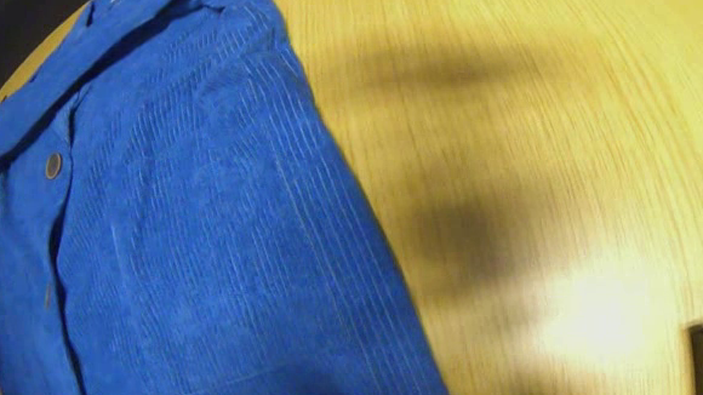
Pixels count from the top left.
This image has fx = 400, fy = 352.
Question: Is the gap between the camera and the shirt seen at (201, 250) smaller than 20 inches?
Answer: yes

Question: What's the depth of the table seen at (626, 153) in this frame?
Answer: 5 inches

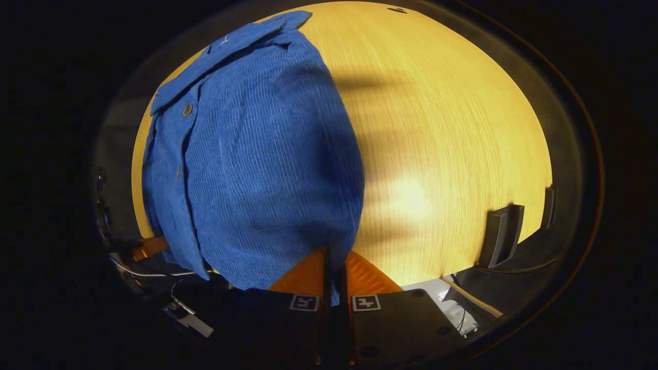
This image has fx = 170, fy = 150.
Question: Is the gap between the camera and the spot at (352, 96) smaller than 9 inches?
Answer: yes

Question: What's the depth of the spot at (260, 181) in this frame?
Answer: 5 inches

